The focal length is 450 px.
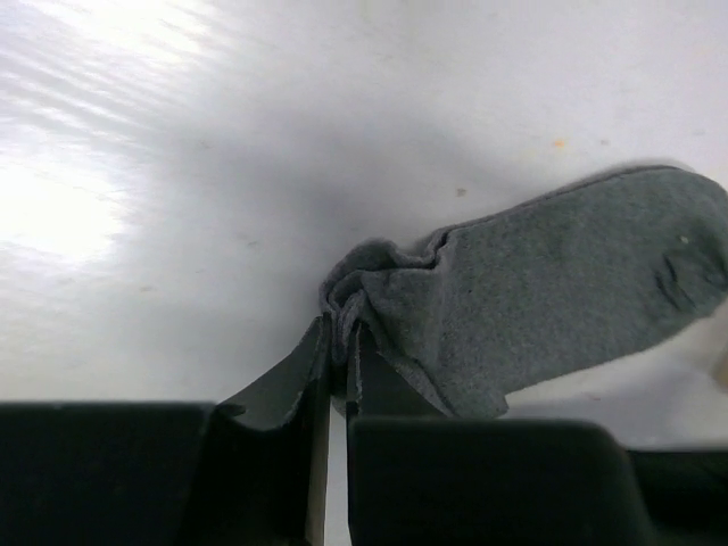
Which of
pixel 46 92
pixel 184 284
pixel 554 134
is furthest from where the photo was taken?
pixel 554 134

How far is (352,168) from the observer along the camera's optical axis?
0.146 meters

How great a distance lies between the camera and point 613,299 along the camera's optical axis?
19.2 cm

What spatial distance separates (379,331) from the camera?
0.163 metres

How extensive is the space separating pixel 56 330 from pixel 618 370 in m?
0.242

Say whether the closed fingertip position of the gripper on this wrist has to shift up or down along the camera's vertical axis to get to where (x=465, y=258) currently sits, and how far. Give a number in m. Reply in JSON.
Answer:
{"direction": "up", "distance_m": 0.024}

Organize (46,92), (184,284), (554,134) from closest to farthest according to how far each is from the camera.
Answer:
(46,92) → (184,284) → (554,134)

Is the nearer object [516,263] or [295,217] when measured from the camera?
[295,217]

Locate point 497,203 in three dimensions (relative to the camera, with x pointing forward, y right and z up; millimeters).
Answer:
(167, 51, 27)

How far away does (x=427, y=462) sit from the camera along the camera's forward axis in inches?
1.21

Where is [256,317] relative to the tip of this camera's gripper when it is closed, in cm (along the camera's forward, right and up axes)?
(0.5, -3.1, 0.3)

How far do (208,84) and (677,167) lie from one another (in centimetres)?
18.1

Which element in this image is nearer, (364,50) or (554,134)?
(364,50)

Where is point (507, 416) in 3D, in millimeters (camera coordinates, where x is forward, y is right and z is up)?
(210, 69, -67)

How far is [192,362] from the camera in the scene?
0.153 meters

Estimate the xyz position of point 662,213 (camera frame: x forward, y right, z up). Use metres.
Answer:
(0.180, 0.123, 0.026)

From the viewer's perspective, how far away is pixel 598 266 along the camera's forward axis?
0.185 m

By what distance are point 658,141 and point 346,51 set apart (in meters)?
0.135

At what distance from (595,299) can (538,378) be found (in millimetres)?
42

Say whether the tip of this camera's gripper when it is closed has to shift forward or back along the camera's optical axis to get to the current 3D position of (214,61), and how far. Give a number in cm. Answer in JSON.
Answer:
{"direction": "back", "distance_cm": 2.6}

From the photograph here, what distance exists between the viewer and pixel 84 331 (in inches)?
5.46

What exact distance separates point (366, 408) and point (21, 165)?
0.115 m

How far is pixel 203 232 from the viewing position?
0.139m

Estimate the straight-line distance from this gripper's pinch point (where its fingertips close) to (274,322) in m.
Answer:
0.026

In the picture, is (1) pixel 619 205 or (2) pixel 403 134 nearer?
(2) pixel 403 134

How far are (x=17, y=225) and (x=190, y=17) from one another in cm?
7.5

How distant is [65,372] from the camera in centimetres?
14.1
